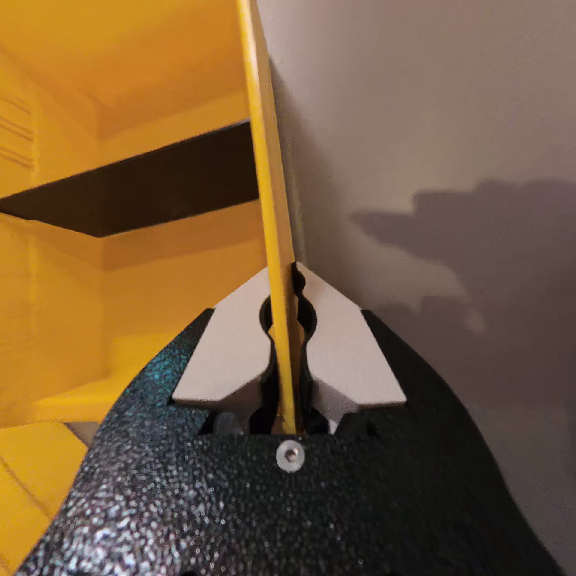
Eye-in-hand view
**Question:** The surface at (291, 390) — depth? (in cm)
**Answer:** 9.1 cm

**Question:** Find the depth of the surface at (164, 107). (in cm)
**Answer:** 21.9 cm

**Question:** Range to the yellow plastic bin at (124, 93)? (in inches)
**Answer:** 8.8 in

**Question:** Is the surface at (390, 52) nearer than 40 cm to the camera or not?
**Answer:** yes

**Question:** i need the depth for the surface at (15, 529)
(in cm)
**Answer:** 14.3 cm

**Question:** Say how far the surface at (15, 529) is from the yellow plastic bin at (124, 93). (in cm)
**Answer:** 33.4 cm

